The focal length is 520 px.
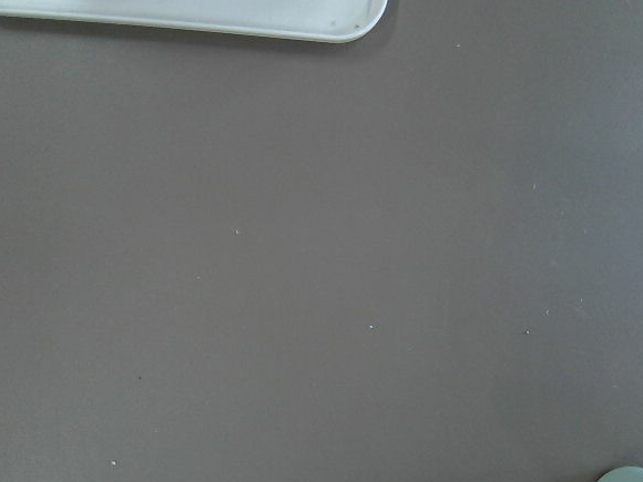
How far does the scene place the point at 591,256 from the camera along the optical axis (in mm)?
364

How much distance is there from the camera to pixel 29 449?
1.152ft

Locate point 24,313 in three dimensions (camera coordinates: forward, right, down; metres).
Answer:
(0.357, -0.208, 0.051)

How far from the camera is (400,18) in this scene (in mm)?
372

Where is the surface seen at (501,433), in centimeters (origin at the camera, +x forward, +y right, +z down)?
(35.6, 12.4, 13.3)

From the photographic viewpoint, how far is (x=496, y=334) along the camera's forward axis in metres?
0.360

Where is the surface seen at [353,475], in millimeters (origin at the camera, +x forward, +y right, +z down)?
(353, 22, 162)

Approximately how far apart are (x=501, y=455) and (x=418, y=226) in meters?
0.168

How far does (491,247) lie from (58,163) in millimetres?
312

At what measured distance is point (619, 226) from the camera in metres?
0.365

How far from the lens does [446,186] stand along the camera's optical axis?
36.5cm

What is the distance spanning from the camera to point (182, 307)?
1.175ft

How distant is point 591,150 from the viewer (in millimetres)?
368

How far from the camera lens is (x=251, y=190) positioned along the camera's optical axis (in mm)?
364

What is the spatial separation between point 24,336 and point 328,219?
0.749 ft

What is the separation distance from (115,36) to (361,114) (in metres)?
0.186

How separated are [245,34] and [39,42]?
0.489 feet

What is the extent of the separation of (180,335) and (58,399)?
0.096 metres
